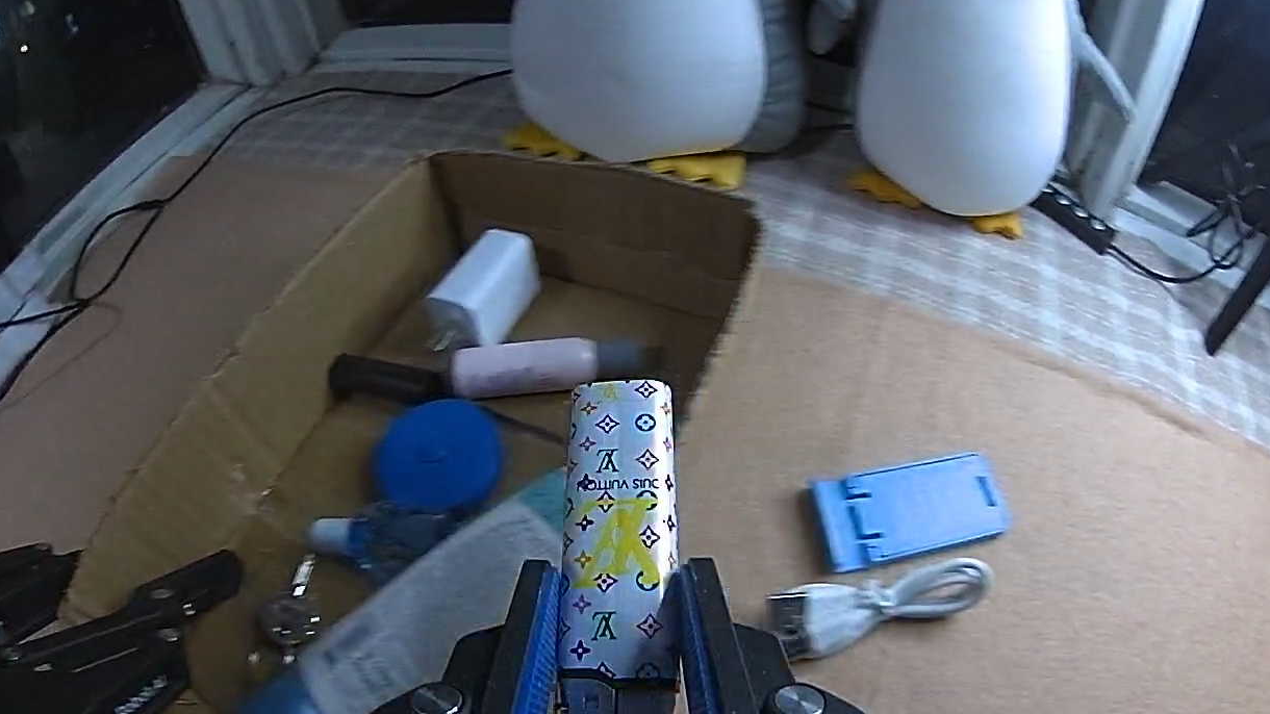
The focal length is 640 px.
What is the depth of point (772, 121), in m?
0.324
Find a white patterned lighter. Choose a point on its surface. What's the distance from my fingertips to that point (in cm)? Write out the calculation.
Where the fingertips would meet: pixel (622, 589), depth ≈ 12.9 cm
White patterned lighter: pixel (615, 655), depth ≈ 10.6 cm
Forward = object depth - fingertip depth = 10.6 - 12.9 = -2.3 cm
Right of the fingertips ≈ -0.1 cm
Down from the fingertips ≈ 0.6 cm
Distance = sqrt(forward^2 + right^2 + down^2) = sqrt((-2.3)^2 + (-0.1)^2 + 0.6^2) = 2.4 cm
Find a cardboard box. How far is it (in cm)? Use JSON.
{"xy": [639, 255], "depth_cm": 27.3}
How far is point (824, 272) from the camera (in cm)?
30.2
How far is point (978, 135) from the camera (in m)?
0.263
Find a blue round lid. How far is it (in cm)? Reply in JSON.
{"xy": [436, 458], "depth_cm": 23.2}
